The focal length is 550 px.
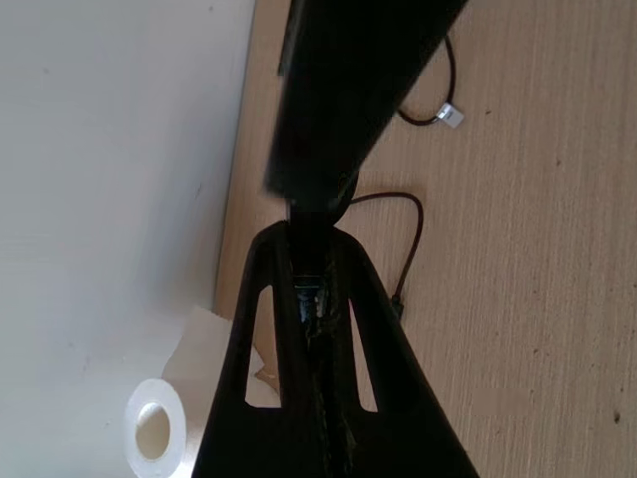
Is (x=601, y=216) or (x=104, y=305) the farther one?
(x=104, y=305)

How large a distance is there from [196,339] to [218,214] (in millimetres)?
129

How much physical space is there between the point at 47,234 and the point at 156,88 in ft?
0.550

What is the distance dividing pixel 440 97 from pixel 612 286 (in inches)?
7.12

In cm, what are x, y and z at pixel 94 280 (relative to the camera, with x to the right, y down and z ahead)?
(-18.9, 3.5, 44.6)

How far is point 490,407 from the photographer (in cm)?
35.4

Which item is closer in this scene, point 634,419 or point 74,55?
point 634,419

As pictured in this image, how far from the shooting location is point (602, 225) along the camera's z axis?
13.27 inches

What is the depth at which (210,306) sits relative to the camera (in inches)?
21.12

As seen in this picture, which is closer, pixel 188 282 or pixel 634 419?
pixel 634 419

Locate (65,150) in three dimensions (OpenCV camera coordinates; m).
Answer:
(-0.205, -0.072, 0.431)

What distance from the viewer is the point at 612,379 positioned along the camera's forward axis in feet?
1.037

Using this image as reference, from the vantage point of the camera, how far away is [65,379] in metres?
0.424

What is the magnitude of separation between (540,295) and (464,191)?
0.089m

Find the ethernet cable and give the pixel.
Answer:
(421, 229)

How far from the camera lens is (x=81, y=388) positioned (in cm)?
43.4

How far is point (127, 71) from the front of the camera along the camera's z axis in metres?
0.474

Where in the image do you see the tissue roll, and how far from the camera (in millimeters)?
(155, 431), 406 millimeters

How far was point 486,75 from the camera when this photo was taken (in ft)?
1.332
